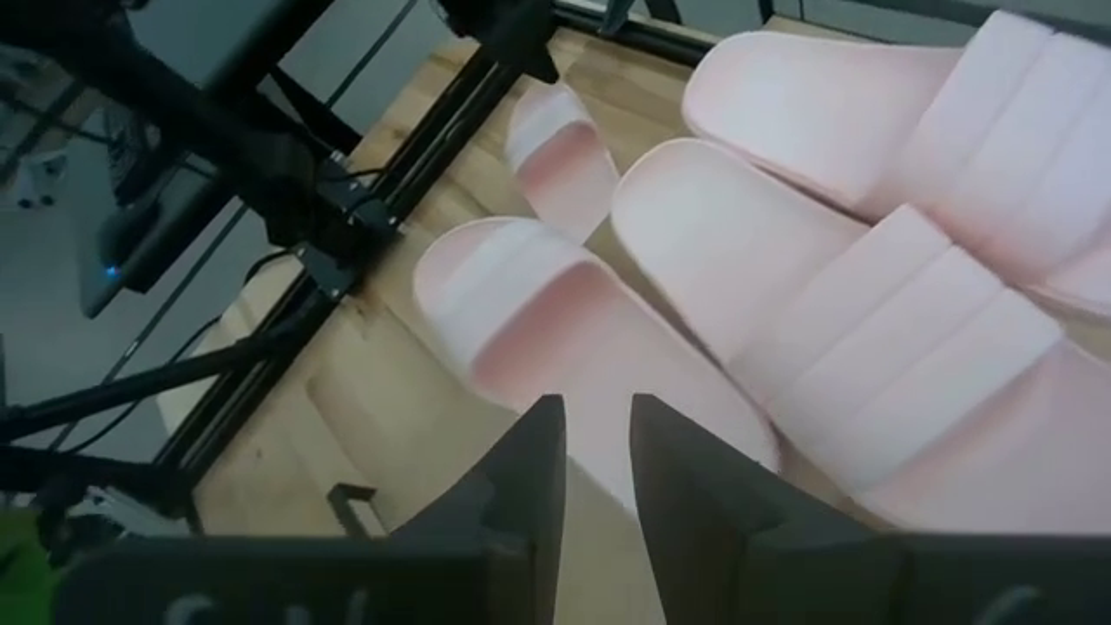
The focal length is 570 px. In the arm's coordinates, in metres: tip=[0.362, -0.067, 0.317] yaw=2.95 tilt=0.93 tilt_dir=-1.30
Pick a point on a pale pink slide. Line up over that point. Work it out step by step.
Pale pink slide: pixel (924, 382)
Going straight down, the gripper lands at: (764, 496)
Gap right in the picture: about 0.062 m
Gap up in the picture: about 0.033 m
Picture right, in the arm's axes = (cos(yaw), sin(yaw)) = (cos(2.95), sin(2.95)) = (-0.982, 0.190)
Picture up, in the arm's axes = (-sin(yaw), cos(yaw)) = (-0.190, -0.982)
Move = gap right * picture right + gap up * picture up = 0.062 * (-0.982, 0.190) + 0.033 * (-0.190, -0.982) = (-0.067, -0.021) m
New position = tip + move = (0.362, -0.067) + (-0.067, -0.021) = (0.295, -0.088) m
Length of the move = sqrt((-0.067)^2 + (-0.021)^2) = 0.070 m
Lined up to begin with (within 0.02 m)? 0.070 >= 0.02, so no
